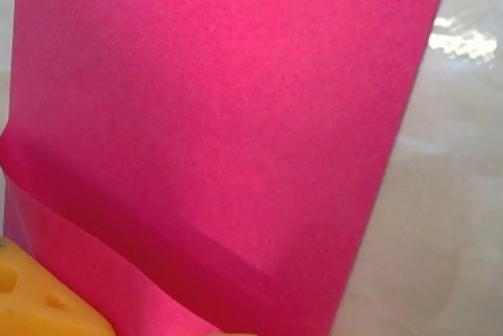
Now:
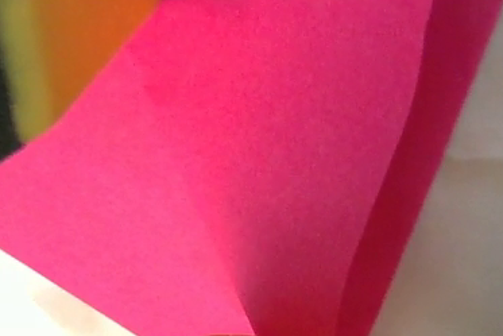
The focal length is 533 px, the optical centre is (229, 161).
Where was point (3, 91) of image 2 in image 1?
moved
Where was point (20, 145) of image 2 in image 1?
moved
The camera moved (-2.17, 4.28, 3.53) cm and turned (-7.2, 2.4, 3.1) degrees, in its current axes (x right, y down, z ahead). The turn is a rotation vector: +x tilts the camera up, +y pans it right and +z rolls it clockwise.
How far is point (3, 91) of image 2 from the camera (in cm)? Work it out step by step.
Match in image 1: it moved, so can't triangulate
Depth by eye ~ 5.7 cm
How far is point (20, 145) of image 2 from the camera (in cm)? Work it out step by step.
Match in image 1: it moved, so can't triangulate
Depth by eye ~ 6.1 cm
